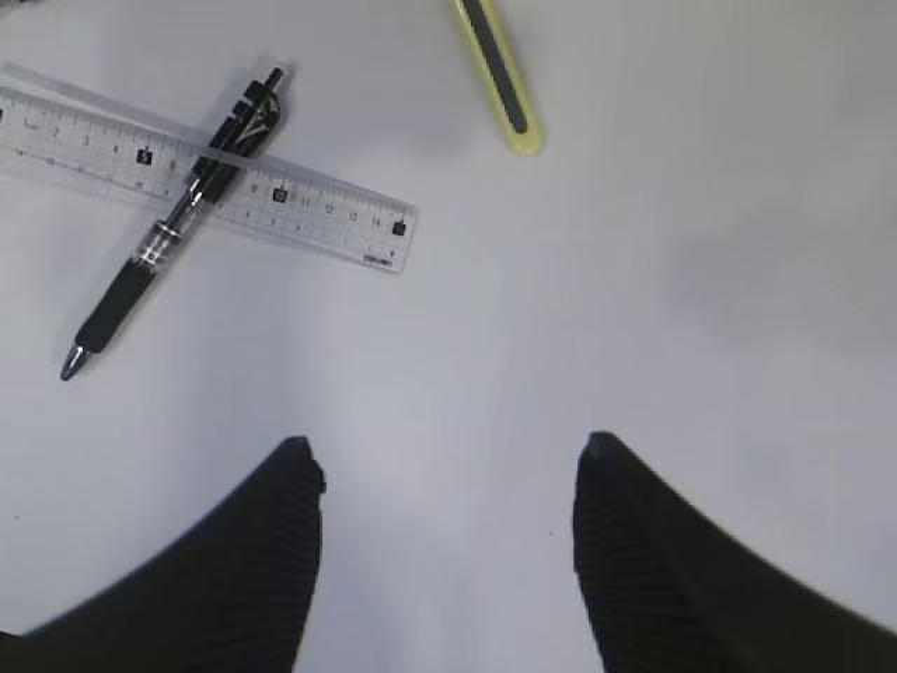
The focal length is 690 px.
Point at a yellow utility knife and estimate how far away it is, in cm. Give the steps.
Pixel: (491, 48)
Edge pixels: (485, 81), (518, 68)
Span in pixels = √((518 - 485)² + (81 - 68)²) = 35 px
True span ≈ 1.5 cm
Distance = focal length · true span / span in pixels = 690 · 1.5 / 35 = 29.6 cm
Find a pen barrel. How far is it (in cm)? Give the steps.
Pixel: (132, 281)
Edge pixels: (87, 348), (143, 266)
Span in pixels = √((143 - 87)² + (348 - 266)²) = 99 px
True span ≈ 3.9 cm
Distance = focal length · true span / span in pixels = 690 · 3.9 / 99 = 27.2 cm
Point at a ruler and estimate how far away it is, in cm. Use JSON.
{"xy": [58, 143], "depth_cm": 25.1}
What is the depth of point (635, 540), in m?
0.09
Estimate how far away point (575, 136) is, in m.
0.29
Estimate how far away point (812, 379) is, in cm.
32.5
